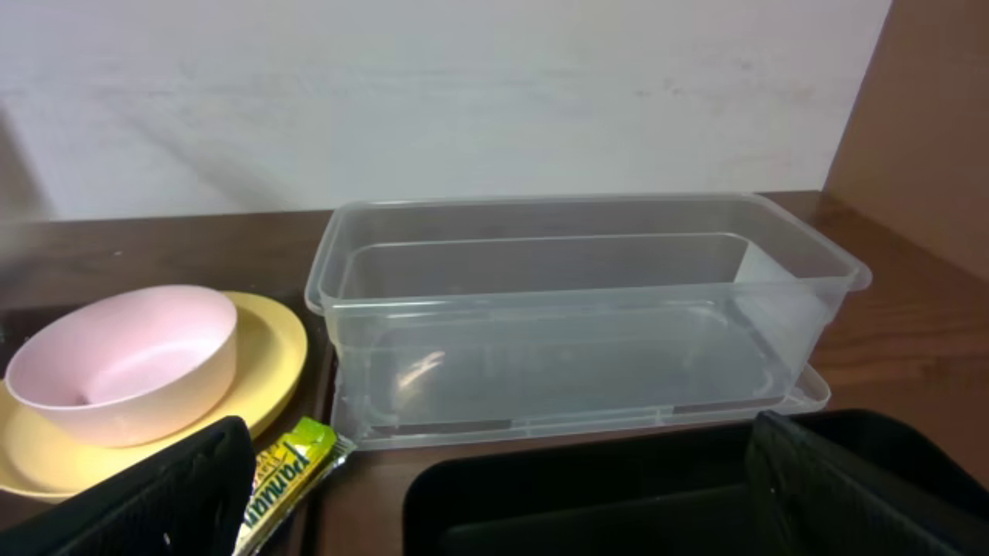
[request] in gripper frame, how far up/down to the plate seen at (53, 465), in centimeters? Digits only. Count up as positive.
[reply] -13.7
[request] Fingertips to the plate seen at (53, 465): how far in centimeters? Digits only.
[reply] 30.6
